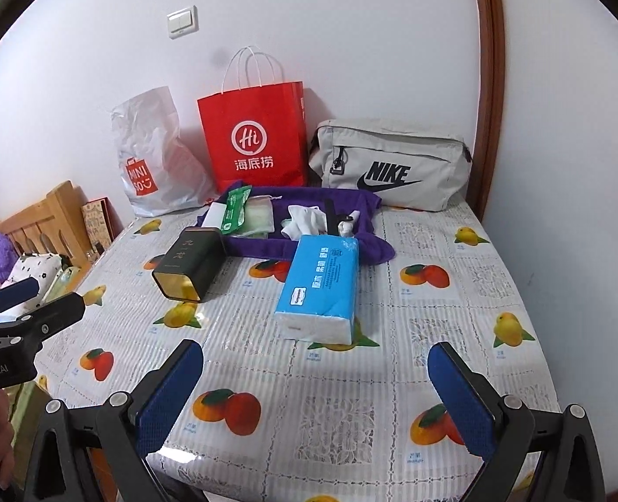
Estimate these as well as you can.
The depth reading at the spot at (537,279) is 44.0 cm.
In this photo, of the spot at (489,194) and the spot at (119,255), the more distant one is the spot at (489,194).
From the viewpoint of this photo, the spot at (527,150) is 44.2 cm away.
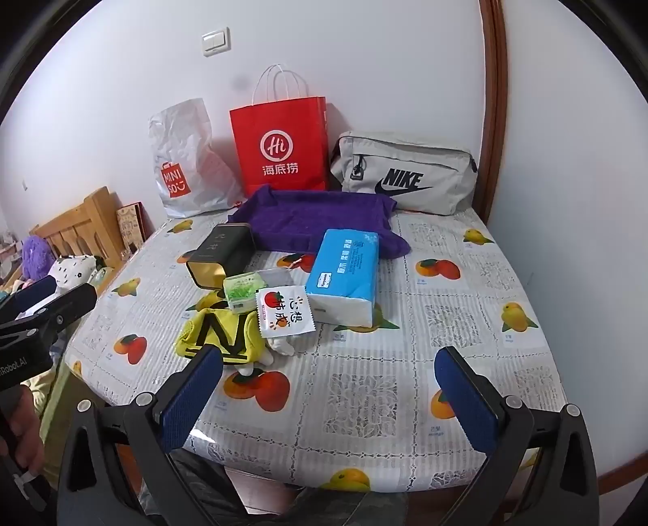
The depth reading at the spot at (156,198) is 77.7 cm.
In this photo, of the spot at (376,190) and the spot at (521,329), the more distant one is the spot at (376,190).
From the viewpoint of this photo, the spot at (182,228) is 58.8 cm away.
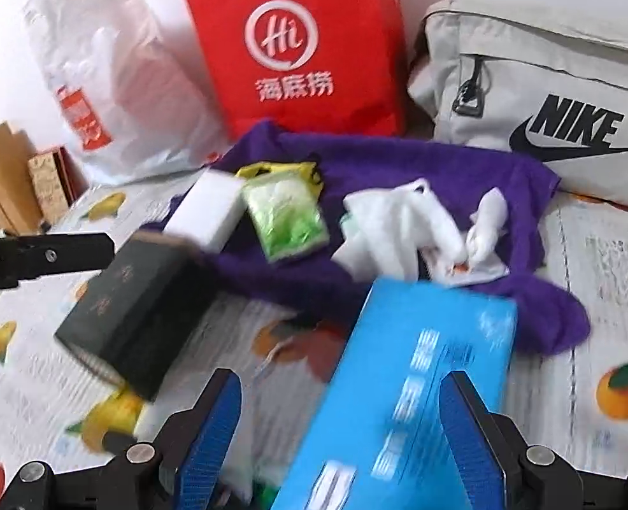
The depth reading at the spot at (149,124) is 45.2 cm.
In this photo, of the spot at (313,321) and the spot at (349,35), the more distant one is the spot at (349,35).
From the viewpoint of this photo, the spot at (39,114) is 73.2 cm away.
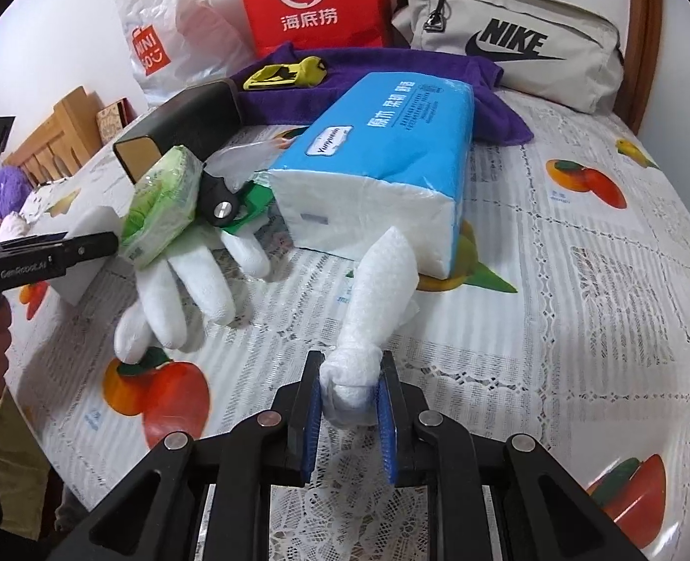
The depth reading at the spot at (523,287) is 14.1 cm.
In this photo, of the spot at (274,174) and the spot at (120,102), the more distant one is the spot at (120,102).
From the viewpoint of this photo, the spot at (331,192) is 13.1 cm away.
